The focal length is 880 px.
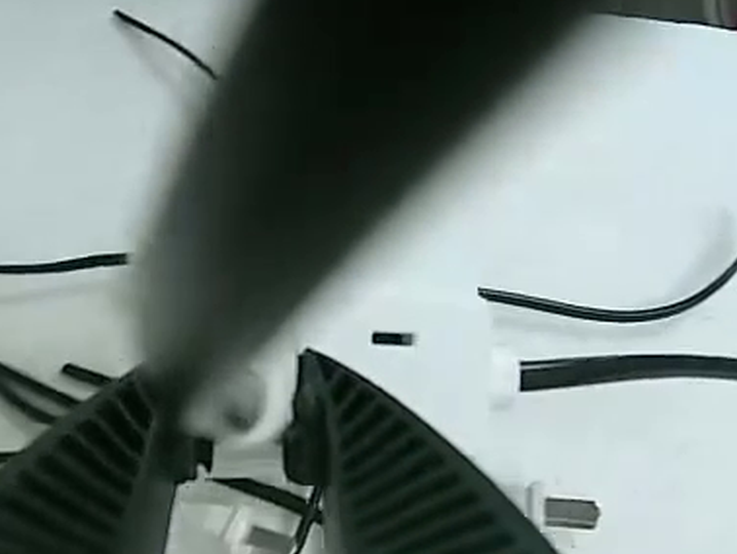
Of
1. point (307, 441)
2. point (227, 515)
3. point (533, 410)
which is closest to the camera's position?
point (307, 441)

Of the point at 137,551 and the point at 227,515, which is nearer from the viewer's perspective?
the point at 137,551

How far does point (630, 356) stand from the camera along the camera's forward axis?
32.2 cm

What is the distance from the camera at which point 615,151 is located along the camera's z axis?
0.377m

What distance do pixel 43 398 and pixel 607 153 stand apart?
0.242 meters

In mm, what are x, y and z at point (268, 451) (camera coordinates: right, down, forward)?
(-14, 25, 127)

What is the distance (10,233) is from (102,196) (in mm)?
39

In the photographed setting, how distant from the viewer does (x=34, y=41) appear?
1.318ft

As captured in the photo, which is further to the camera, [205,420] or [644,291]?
[644,291]

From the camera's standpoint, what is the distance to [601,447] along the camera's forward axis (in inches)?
12.06

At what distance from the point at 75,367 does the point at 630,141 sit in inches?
9.47

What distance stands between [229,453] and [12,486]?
38 millimetres

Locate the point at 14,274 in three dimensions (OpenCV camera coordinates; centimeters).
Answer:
(-13.7, -0.1, 33.2)

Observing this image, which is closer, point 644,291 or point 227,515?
point 227,515

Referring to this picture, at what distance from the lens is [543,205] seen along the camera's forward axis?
0.360 metres

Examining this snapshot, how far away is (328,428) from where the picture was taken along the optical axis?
4.55 inches

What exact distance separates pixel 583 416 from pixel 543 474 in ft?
0.087

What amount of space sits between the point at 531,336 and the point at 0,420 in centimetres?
18.9

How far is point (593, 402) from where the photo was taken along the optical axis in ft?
1.033

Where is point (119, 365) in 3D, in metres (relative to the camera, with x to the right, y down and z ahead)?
(-0.089, 0.032, 0.312)

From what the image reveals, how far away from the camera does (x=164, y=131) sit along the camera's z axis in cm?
37.4

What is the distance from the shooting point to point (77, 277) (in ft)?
1.090

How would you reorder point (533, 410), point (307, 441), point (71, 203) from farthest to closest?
point (71, 203), point (533, 410), point (307, 441)
